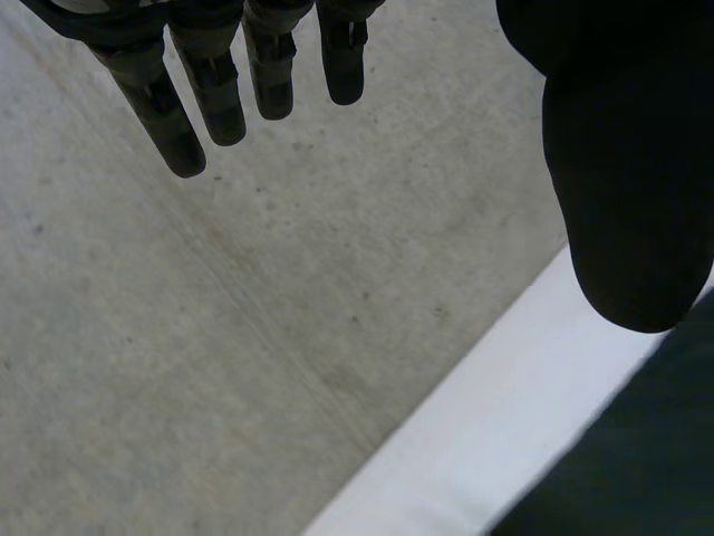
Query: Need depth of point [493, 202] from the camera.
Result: About 743mm from the camera.
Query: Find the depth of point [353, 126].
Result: 690mm or so.
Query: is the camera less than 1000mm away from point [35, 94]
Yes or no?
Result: yes
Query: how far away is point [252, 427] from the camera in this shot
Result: About 548mm.
